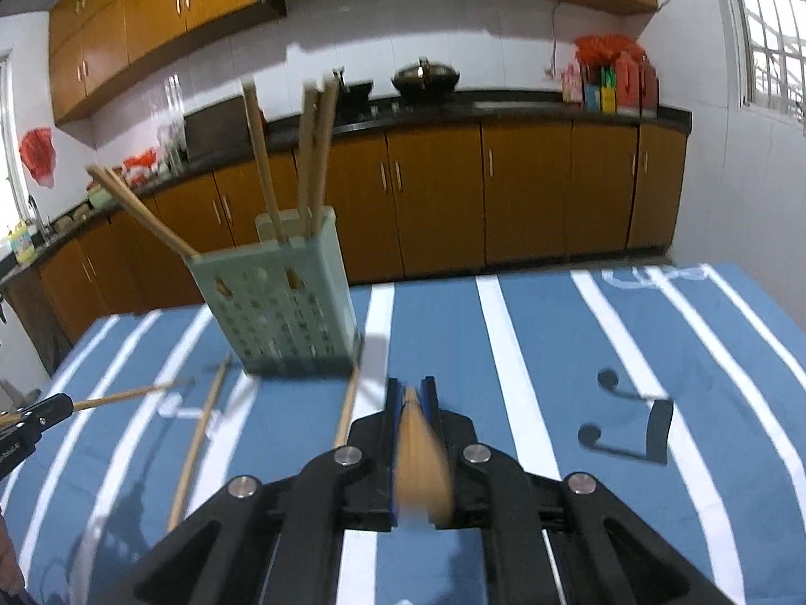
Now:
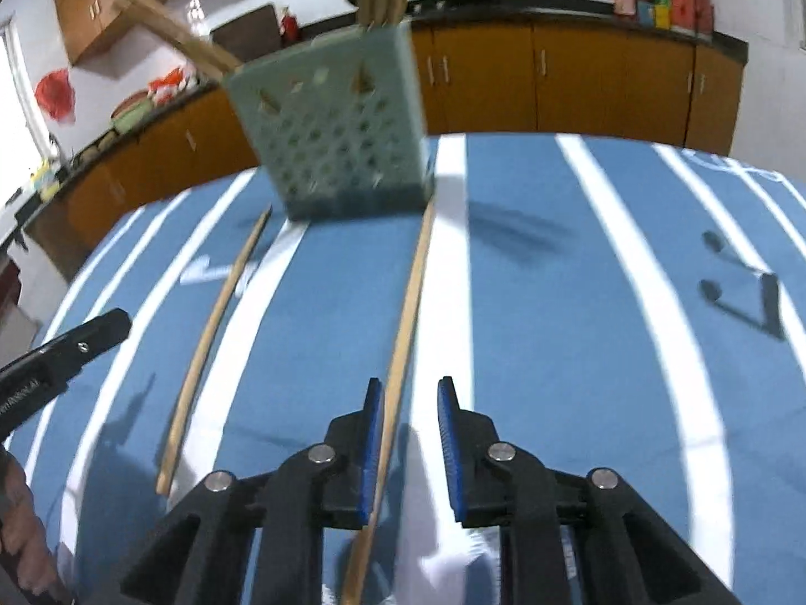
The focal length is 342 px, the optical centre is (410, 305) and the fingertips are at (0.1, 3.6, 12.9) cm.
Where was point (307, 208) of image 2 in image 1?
[258, 366]
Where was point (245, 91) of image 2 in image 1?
[203, 276]
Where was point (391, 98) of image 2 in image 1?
[318, 294]
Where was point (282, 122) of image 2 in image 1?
[234, 304]
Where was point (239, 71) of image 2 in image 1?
[198, 260]
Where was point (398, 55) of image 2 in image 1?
[321, 259]
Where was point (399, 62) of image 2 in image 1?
[322, 265]
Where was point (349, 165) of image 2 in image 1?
[289, 339]
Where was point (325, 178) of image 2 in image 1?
[272, 346]
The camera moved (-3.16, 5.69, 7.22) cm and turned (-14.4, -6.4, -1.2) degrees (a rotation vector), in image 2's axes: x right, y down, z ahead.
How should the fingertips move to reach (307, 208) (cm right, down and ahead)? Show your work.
Match in image 1: (258, 366)
Lens distortion: too large to triangulate
Depth by eye ≈ 27.2 cm
Right of the camera ≈ -8.8 cm
Down from the camera ≈ -8.2 cm
From the fingertips = (right, down, depth) − fingertips = (-8.8, -8.2, 27.2) − (0.1, 3.6, 12.9) = (-8.9, -11.8, 14.3) cm
Between the fingers? no
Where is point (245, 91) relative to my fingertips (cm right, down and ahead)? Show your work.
Match in image 1: (203, 276)
Lens distortion: too large to triangulate
Depth by eye ≈ 18.5 cm
Right of the camera ≈ -11.6 cm
Down from the camera ≈ -15.1 cm
From the fingertips = (right, down, depth) − fingertips = (-11.6, -15.1, 18.5) − (0.1, 3.6, 12.9) = (-11.7, -18.7, 5.6) cm
Between the fingers? no
